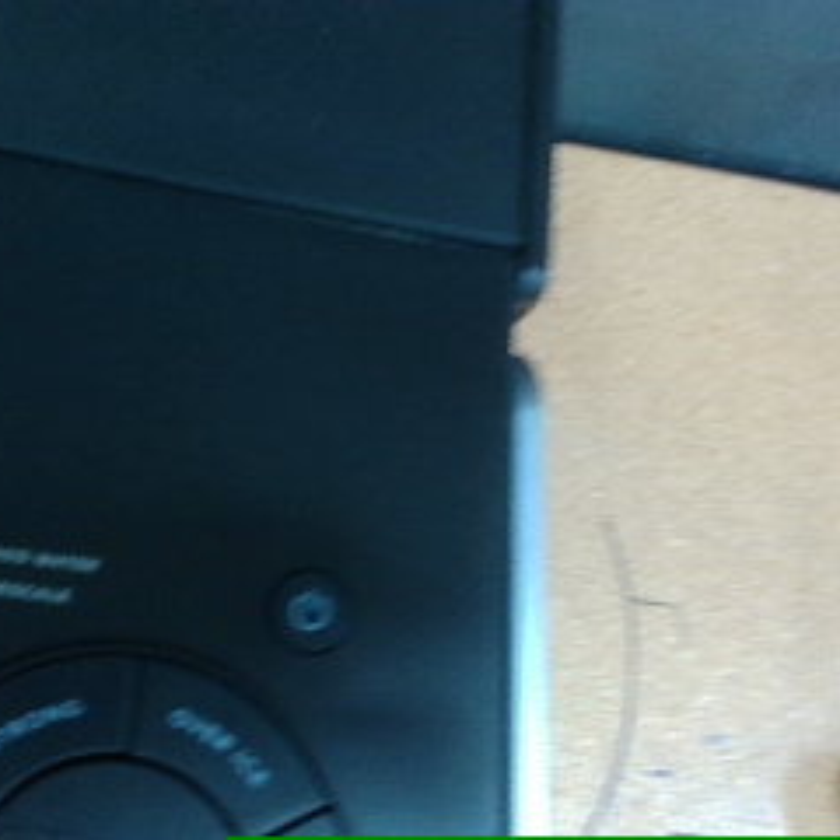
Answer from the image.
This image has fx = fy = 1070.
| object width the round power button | 0.010 m. |
